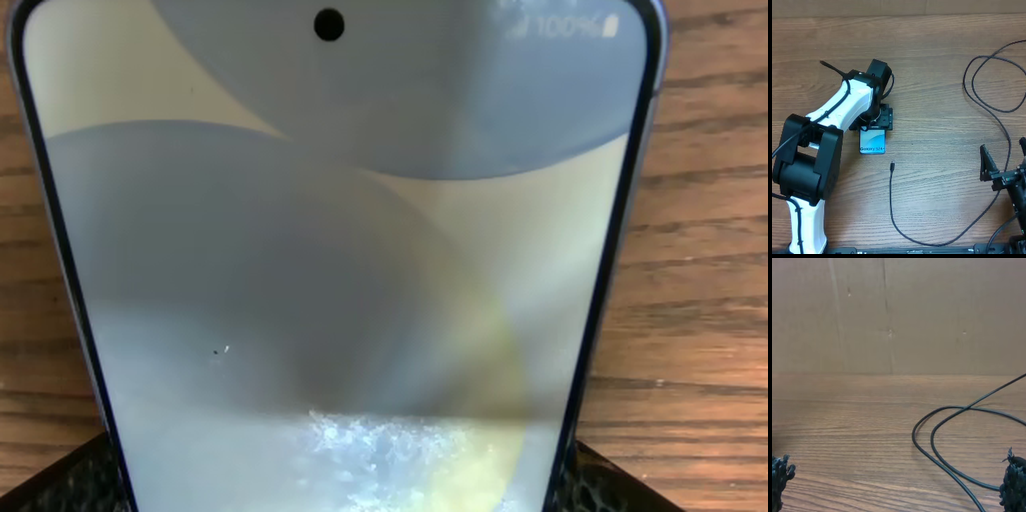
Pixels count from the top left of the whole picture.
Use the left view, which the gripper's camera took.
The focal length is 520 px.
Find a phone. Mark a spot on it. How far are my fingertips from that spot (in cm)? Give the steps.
Where the fingertips would meet: pixel (343, 463), depth ≈ 9.5 cm
Phone: pixel (332, 280), depth ≈ 7.1 cm
Ahead = object depth − fingertip depth = 7.1 − 9.5 = -2.4 cm
Right of the fingertips ≈ -0.1 cm
Down from the fingertips ≈ -3.4 cm
Distance = √(ahead² + right² + down²) = √((-2.4)² + (-0.1)² + (-3.4)²) = 4.2 cm
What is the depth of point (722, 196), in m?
0.07
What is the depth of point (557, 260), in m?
0.07
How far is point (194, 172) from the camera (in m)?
0.07
